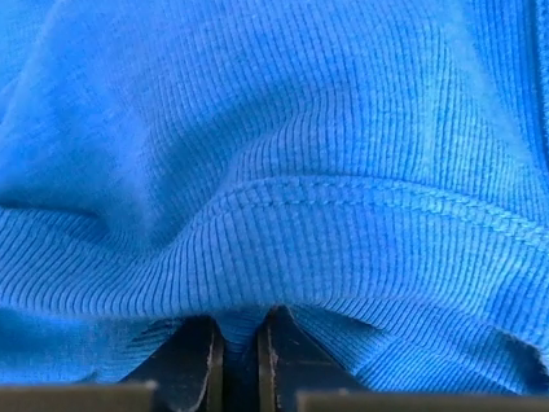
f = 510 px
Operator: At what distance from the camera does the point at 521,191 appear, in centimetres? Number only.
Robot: 10.5
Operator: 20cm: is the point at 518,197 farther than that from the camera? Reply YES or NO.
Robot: NO
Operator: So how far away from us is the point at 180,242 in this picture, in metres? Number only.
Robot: 0.106
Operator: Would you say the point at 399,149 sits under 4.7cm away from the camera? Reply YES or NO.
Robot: NO
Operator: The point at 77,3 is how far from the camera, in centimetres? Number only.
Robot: 11.5
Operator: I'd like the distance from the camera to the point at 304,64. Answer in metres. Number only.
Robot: 0.103
